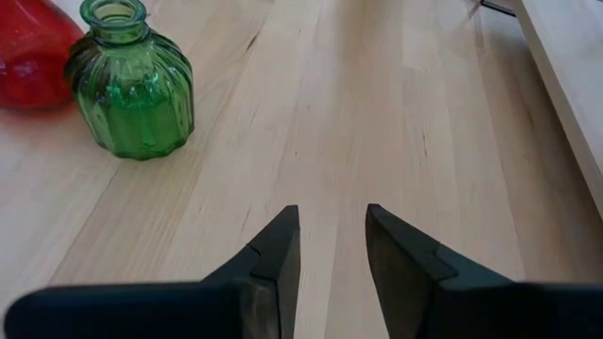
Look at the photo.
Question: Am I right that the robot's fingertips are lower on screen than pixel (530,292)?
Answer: no

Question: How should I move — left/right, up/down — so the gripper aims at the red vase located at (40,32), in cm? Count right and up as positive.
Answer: (-15.7, +6.8)

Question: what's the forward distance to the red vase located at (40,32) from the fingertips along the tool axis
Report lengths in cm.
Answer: 9.2

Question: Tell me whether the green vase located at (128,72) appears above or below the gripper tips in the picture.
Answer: above

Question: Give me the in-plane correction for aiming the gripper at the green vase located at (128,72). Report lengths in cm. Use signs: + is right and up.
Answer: (-9.7, +4.8)

